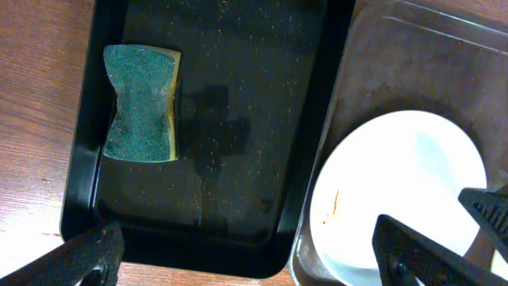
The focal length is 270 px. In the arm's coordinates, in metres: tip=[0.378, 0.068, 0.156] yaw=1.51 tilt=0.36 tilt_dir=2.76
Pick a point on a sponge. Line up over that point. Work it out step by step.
Sponge: at (141, 66)
Going straight down, the gripper lands at: (228, 151)
Error right in the image: about -0.067 m
Error up in the image: about 0.072 m
Image right, in the arm's axes = (cos(yaw), sin(yaw)) = (cos(1.51), sin(1.51)) = (0.061, 0.998)
Image up, in the arm's axes = (-sin(yaw), cos(yaw)) = (-0.998, 0.061)
Move = error right * image right + error up * image up = -0.067 * (0.061, 0.998) + 0.072 * (-0.998, 0.061) = (-0.076, -0.062) m
Target = tip + move = (0.378, 0.068) + (-0.076, -0.062) = (0.302, 0.006) m
Length of the move = sqrt((-0.076)^2 + (-0.062)^2) = 0.098 m
Lined up before the move (within 0.02 m)? 0.098 >= 0.02, so no
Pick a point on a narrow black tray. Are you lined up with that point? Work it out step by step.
Narrow black tray: at (205, 208)
Going straight down, the gripper lands at: (228, 151)
Error right in the image: about -0.022 m
Error up in the image: about -0.056 m
Image right, in the arm's axes = (cos(yaw), sin(yaw)) = (cos(1.51), sin(1.51)) = (0.061, 0.998)
Image up, in the arm's axes = (-sin(yaw), cos(yaw)) = (-0.998, 0.061)
Move = error right * image right + error up * image up = -0.022 * (0.061, 0.998) + (-0.056) * (-0.998, 0.061) = (0.055, -0.025) m
Target = tip + move = (0.378, 0.068) + (0.055, -0.025) = (0.433, 0.043) m
Length of the move = sqrt(0.055^2 + (-0.025)^2) = 0.060 m
Lined up (within 0.02 m)? 0.060 >= 0.02, so no
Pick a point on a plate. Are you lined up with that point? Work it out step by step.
Plate: at (399, 168)
Going straight down, the gripper lands at: (228, 151)
Error right in the image: about 0.180 m
Error up in the image: about -0.021 m
Image right, in the arm's axes = (cos(yaw), sin(yaw)) = (cos(1.51), sin(1.51)) = (0.061, 0.998)
Image up, in the arm's axes = (-sin(yaw), cos(yaw)) = (-0.998, 0.061)
Move = error right * image right + error up * image up = 0.180 * (0.061, 0.998) + (-0.021) * (-0.998, 0.061) = (0.032, 0.178) m
Target = tip + move = (0.378, 0.068) + (0.032, 0.178) = (0.410, 0.246) m
Length of the move = sqrt(0.032^2 + 0.178^2) = 0.181 m
Lined up (within 0.02 m)? 0.181 >= 0.02, so no
